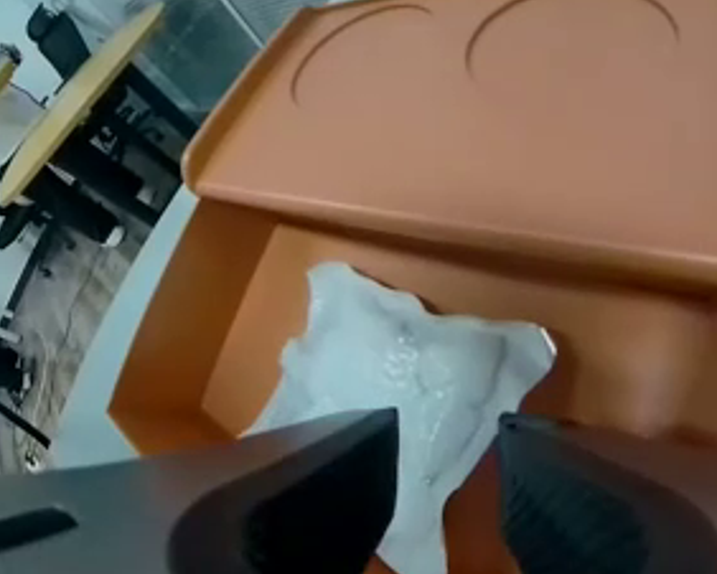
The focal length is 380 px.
d(the surface at (291, 298), the surface at (166, 26))	1.965 metres
d(the surface at (408, 100), the surface at (606, 397))	0.137 metres
d(the surface at (641, 138), the surface at (339, 341))	0.140 metres
the surface at (641, 138) distance to camera	0.084 metres
